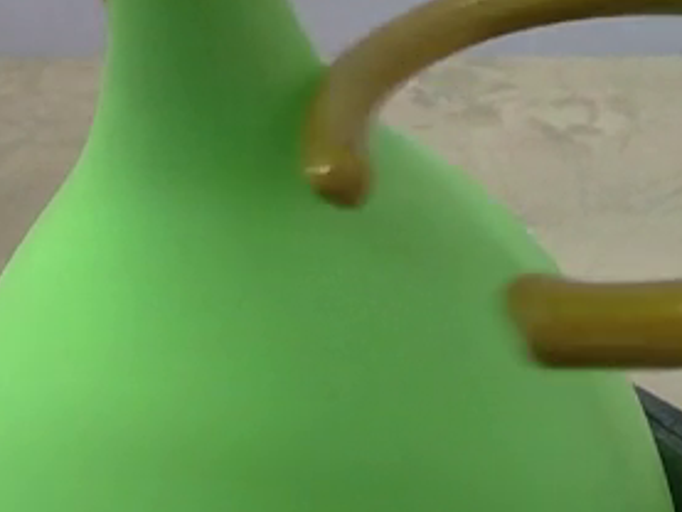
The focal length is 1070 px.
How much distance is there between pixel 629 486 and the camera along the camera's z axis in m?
0.085

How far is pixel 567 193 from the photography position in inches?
20.82

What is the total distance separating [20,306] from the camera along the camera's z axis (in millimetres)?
81

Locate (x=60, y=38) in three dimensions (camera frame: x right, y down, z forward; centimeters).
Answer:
(-19.5, -15.2, 73.2)

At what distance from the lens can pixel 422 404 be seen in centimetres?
7.2

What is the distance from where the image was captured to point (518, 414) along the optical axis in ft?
0.248

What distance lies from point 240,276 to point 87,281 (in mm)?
12

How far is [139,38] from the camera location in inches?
2.68

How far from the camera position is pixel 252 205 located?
0.236 feet

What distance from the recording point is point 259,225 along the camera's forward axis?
0.235 ft

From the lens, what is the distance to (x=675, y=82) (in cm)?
56.8

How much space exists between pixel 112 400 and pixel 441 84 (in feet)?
1.827

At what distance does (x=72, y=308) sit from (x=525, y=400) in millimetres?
33

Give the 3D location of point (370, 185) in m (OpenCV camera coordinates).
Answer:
(0.002, -0.005, 0.075)

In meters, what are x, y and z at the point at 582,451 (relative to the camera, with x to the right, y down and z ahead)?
(0.018, 0.014, 0.079)

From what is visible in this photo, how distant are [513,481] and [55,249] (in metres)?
0.037

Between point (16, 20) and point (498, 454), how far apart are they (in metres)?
0.722
